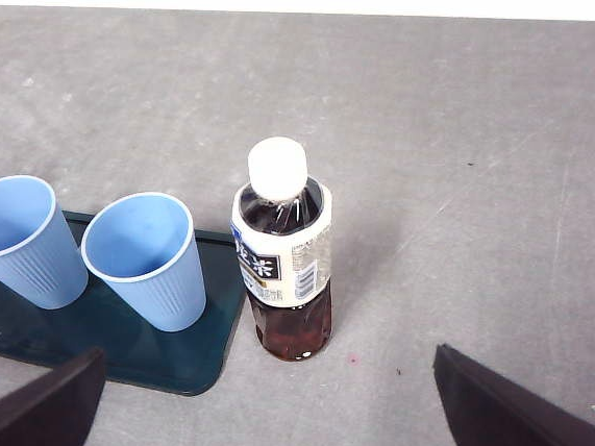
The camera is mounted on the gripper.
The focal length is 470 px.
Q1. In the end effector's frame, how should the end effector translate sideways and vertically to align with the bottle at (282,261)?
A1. The in-plane displacement from the gripper axis to the bottle at (282,261) amounts to 0.007 m right and 0.032 m down.

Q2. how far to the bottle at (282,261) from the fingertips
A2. The gap from the gripper tips to the bottle at (282,261) is around 0.149 m.

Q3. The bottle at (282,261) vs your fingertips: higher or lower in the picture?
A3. The bottle at (282,261) is higher in the picture.

